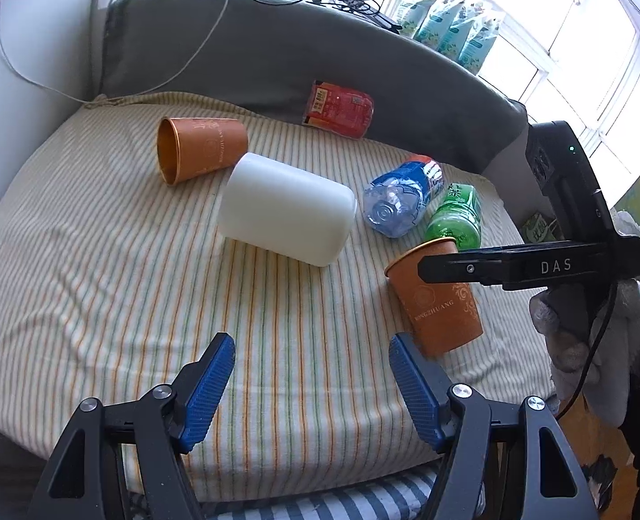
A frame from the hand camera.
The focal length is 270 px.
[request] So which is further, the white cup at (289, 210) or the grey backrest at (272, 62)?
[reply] grey backrest
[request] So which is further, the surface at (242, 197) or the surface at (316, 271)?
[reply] surface at (316, 271)
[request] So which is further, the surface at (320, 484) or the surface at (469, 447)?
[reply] surface at (320, 484)
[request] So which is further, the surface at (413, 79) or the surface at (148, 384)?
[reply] surface at (413, 79)
